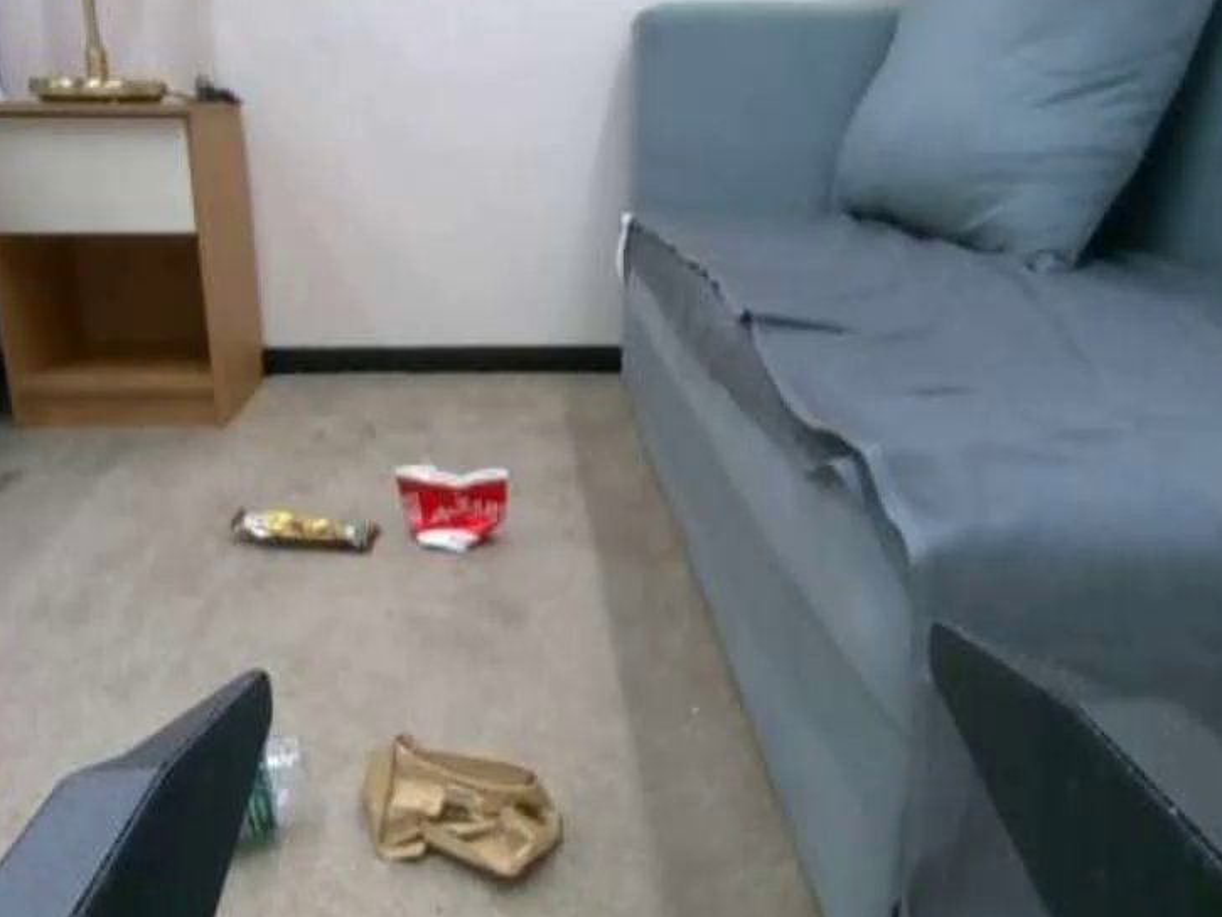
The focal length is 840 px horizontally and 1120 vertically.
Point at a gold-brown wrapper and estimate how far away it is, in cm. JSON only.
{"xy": [277, 530], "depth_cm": 117.7}
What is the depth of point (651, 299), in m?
1.231
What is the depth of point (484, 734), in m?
0.834
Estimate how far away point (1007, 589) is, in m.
0.406
